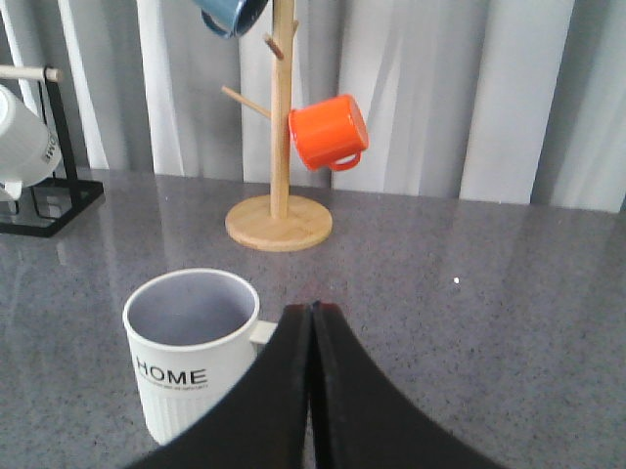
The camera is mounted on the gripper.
Prompt: Looking at this photo, is the spot at (211, 181) or the spot at (548, 384) farther from where the picture was taken? Answer in a sentence.
Response: The more distant is the spot at (211, 181).

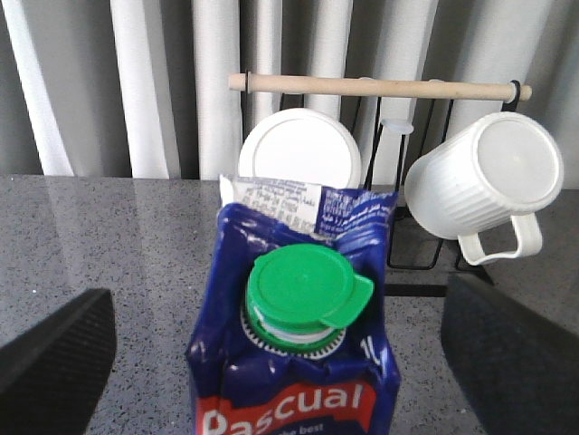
Prompt: Looking at this photo, is the spot at (27, 144) or the spot at (47, 337) farther from where the picture was taken? Answer in a sentence.
Response: The more distant is the spot at (27, 144).

